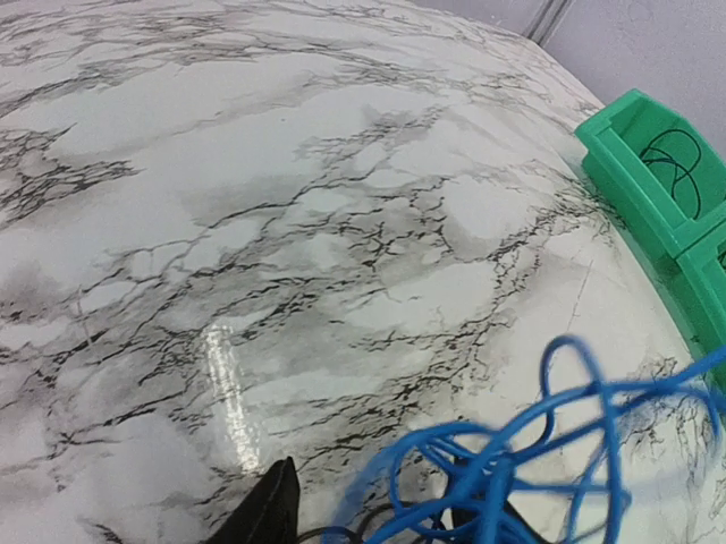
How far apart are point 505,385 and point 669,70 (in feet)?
1.836

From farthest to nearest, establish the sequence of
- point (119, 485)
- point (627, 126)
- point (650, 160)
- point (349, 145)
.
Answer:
1. point (650, 160)
2. point (627, 126)
3. point (349, 145)
4. point (119, 485)

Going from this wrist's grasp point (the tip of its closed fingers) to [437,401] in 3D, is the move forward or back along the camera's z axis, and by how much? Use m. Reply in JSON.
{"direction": "forward", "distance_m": 0.032}

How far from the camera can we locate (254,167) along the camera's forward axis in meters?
0.158

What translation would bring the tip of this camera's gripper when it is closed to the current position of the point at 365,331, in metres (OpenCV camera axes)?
(-0.002, -0.035, 0.039)

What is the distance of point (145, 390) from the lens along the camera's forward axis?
3.83 inches

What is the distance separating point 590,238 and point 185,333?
227mm

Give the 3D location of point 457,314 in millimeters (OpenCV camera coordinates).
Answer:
(34, 14, 148)

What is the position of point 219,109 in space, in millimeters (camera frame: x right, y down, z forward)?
(-78, -88, 174)

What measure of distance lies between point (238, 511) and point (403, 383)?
0.071 m

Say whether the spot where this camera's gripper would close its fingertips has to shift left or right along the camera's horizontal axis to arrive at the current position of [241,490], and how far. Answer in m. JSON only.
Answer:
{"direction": "left", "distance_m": 0.037}

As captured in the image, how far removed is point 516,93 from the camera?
0.315 meters

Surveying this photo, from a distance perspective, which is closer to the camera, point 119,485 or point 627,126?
point 119,485

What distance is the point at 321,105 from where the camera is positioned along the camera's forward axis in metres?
0.200

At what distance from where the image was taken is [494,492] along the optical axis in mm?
71

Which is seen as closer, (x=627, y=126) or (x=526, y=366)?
(x=526, y=366)

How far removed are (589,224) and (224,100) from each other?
235mm

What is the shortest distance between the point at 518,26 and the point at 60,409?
0.735 m

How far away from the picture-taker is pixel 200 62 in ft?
0.638

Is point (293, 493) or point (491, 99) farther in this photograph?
point (491, 99)

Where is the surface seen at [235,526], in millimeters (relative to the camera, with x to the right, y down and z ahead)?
(-26, 48, 61)

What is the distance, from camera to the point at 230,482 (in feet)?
0.301

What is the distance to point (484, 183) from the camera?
20.5 centimetres

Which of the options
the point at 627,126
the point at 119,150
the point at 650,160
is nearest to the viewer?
the point at 119,150

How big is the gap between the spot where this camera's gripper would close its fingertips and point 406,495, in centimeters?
2.0

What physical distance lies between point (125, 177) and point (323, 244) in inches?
3.57

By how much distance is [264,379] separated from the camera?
11.2 cm
